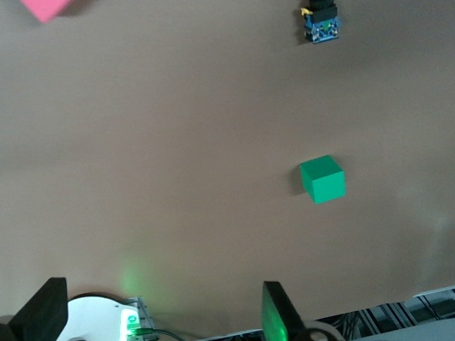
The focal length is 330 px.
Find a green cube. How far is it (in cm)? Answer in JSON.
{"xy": [323, 177], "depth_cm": 49.6}
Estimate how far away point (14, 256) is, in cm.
59.0
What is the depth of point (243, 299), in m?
0.717
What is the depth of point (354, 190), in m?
0.582
